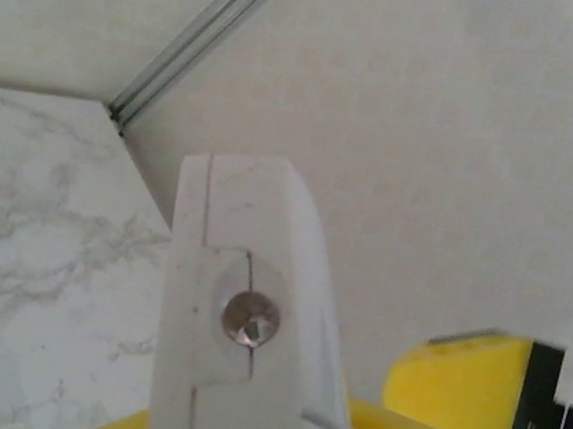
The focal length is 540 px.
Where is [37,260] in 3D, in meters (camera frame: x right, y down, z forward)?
(-0.252, 0.046, 0.536)

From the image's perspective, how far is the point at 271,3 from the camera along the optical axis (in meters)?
0.737

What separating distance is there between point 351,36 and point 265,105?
0.468ft

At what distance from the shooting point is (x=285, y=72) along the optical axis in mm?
734

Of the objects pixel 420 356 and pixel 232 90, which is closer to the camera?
pixel 420 356

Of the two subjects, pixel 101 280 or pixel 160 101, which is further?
pixel 160 101

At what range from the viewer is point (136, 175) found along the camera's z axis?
0.750 meters

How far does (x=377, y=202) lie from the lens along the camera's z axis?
689 millimetres

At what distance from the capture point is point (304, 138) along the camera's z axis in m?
0.727

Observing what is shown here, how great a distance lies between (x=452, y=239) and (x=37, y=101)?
1.757 feet

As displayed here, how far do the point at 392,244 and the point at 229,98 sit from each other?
306mm

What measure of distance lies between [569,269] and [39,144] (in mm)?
622

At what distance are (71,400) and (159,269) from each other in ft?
0.744

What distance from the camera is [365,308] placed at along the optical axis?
27.59 inches

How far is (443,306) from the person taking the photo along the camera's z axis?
0.660 m

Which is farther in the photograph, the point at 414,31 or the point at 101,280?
the point at 414,31

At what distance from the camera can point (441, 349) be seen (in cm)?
19.9

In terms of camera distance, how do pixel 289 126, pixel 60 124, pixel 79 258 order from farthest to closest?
pixel 289 126 > pixel 60 124 > pixel 79 258

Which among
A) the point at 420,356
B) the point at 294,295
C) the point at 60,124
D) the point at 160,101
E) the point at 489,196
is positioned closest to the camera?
the point at 294,295

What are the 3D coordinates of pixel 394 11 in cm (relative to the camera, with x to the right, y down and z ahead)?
(12.9, -24.3, 67.0)

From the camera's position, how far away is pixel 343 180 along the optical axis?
70.7cm

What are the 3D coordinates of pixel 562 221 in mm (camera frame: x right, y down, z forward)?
(306, 8, 605)

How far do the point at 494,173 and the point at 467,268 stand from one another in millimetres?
115
